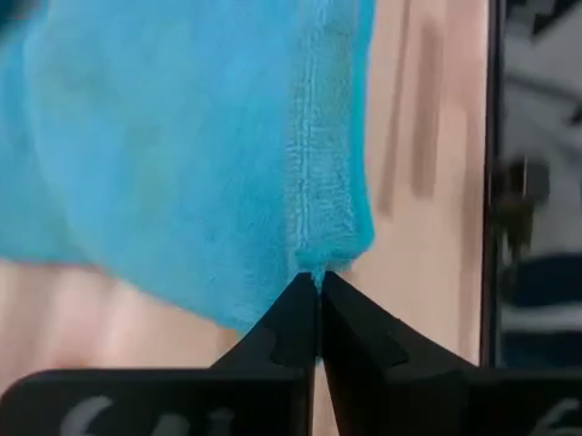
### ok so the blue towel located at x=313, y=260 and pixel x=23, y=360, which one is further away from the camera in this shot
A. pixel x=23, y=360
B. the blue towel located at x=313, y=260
A

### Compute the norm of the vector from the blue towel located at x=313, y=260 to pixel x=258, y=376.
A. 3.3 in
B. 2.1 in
A

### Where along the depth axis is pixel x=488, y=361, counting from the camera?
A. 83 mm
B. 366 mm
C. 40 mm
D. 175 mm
B

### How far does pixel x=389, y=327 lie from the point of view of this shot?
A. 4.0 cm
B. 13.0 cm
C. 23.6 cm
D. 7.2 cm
D

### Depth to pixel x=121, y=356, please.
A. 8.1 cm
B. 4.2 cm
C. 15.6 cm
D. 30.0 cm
D

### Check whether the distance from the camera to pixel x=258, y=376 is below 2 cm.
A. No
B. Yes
A

